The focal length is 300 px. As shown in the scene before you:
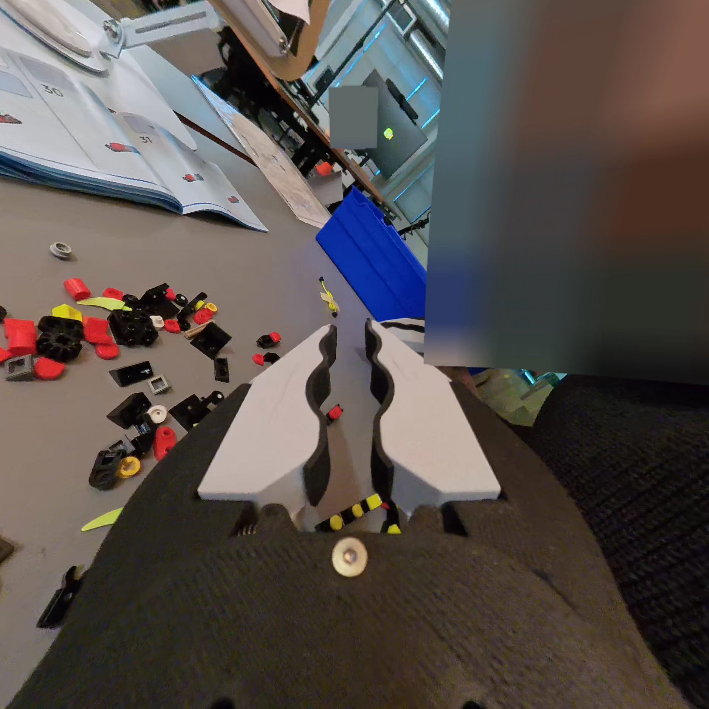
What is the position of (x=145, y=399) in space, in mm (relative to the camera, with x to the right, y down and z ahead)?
(-97, 21, 138)

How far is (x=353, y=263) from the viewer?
50.1 cm

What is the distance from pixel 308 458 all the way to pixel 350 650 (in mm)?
35

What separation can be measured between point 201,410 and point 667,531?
222mm

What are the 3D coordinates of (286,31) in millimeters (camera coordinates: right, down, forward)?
(-64, -303, 279)

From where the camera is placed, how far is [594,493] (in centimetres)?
14.8

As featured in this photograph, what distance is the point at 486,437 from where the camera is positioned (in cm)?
7.7

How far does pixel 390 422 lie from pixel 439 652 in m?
0.05

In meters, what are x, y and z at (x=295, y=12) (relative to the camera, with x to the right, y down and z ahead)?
(-0.053, -0.309, 0.269)

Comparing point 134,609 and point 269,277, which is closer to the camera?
point 134,609

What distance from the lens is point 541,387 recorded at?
4411mm

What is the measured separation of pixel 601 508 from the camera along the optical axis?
0.15 metres

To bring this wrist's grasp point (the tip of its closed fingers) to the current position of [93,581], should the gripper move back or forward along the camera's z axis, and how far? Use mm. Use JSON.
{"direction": "back", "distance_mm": 102}

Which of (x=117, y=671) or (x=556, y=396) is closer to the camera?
(x=117, y=671)

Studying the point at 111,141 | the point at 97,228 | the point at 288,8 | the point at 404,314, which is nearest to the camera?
the point at 97,228

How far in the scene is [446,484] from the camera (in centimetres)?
6.6

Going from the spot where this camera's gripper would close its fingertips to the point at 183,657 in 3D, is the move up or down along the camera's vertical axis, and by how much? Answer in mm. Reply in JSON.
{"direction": "down", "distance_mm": 55}

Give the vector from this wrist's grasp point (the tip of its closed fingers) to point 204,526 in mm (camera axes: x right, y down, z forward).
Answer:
(-29, 48, -95)

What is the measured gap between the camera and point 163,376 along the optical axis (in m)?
0.15

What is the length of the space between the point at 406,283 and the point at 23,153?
0.41 metres

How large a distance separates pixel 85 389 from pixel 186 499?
10.2 cm

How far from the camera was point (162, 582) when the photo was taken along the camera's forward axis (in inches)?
1.85

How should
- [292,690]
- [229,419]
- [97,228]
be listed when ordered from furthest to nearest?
[97,228]
[229,419]
[292,690]

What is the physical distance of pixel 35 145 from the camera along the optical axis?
0.540 feet

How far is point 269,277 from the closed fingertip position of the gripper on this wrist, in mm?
191

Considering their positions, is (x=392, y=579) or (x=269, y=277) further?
(x=269, y=277)

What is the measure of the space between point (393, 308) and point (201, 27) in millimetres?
378
